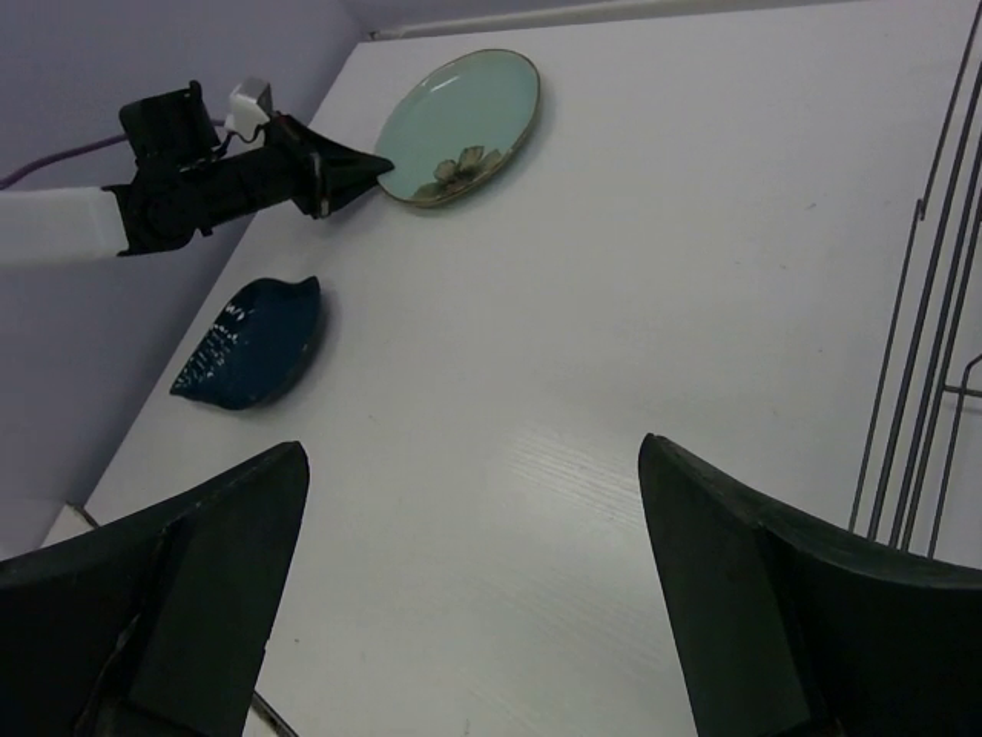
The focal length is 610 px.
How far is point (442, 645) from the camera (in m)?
0.425
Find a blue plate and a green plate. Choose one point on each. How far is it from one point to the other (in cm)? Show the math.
Blue plate: pixel (253, 346), depth ≈ 63.9 cm
Green plate: pixel (458, 128), depth ≈ 63.6 cm
Difference across the image ≈ 31.5 cm
Depth difference = 63.9 − 63.6 = 0.3 cm
Total distance = √(difference across the image² + depth difference²) = √(31.5² + 0.3²) = 31.5 cm
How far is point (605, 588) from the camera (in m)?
0.387
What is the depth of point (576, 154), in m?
0.548
